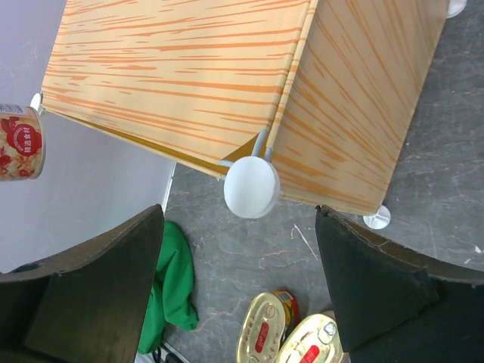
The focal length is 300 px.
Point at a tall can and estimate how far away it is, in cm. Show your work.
Location: (23, 147)
Opposite edges: (22, 107), (22, 179)
Apparent size = 179 - 107 = 72 px
Actual size: about 5.8 cm
Distance = focal length * actual size / apparent size = 300 * 5.8 / 72 = 24.2 cm
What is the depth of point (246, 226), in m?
0.556
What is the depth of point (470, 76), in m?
0.372
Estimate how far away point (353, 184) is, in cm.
30.0
